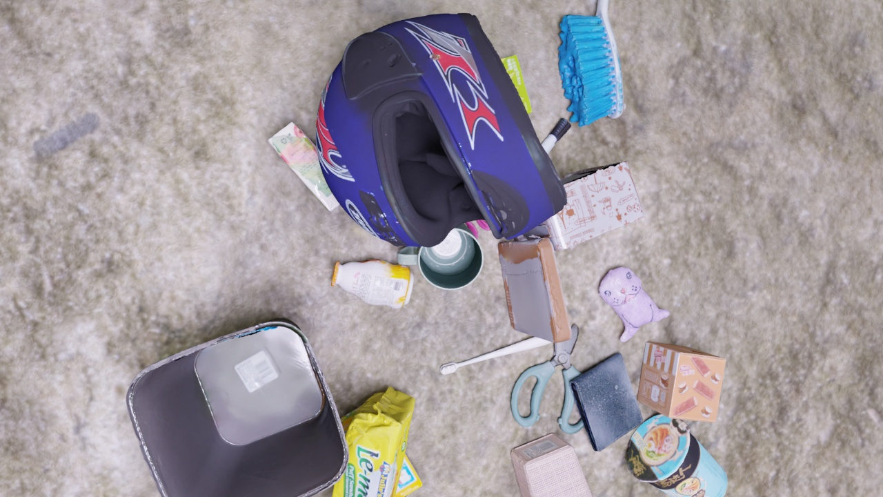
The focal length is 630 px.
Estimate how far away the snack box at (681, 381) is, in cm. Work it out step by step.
Edges: (640, 375), (721, 389)
Physical size: about 12.2 cm
Apparent size = sqrt((721 - 640)^2 + (389 - 375)^2) = 82 px
Depth = focal length * physical size / apparent size = 630 * 12.2 / 82 = 93.7 cm
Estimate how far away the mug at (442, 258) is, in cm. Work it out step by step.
Edges: (397, 263), (473, 234)
Physical size: about 11.0 cm
Apparent size = sqrt((473 - 397)^2 + (263 - 234)^2) = 81 px
Depth = focal length * physical size / apparent size = 630 * 11.0 / 81 = 85.6 cm
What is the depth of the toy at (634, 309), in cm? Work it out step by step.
Edges: (610, 269), (644, 324)
Physical size: about 9.7 cm
Apparent size = sqrt((644 - 610)^2 + (324 - 269)^2) = 65 px
Depth = focal length * physical size / apparent size = 630 * 9.7 / 65 = 94.0 cm
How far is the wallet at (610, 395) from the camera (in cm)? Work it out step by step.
Edges: (594, 365), (619, 438)
Physical size: about 11.6 cm
Apparent size = sqrt((619 - 594)^2 + (438 - 365)^2) = 77 px
Depth = focal length * physical size / apparent size = 630 * 11.6 / 77 = 94.9 cm
